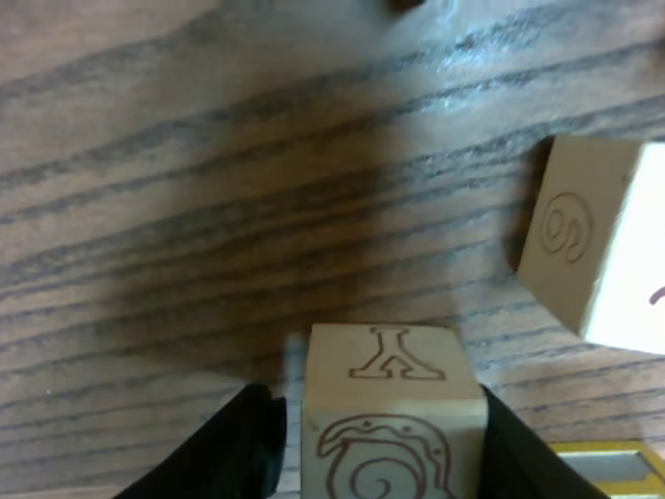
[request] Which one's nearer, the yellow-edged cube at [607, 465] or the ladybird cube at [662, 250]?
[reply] The ladybird cube.
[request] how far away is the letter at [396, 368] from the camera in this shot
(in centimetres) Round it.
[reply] 8 centimetres.
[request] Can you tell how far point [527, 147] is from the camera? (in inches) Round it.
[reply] 3 inches.
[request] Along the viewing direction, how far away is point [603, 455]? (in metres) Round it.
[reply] 0.10 metres.
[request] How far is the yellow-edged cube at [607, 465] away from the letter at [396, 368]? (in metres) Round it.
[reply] 0.06 metres.
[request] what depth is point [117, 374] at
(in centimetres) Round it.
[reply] 11 centimetres.
